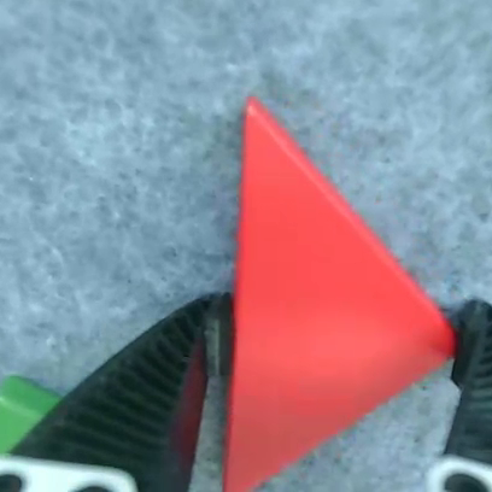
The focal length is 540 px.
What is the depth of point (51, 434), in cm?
8.0
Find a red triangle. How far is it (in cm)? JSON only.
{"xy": [339, 329], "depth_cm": 10.7}
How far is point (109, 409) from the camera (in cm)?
8.6
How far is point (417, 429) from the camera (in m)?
0.130
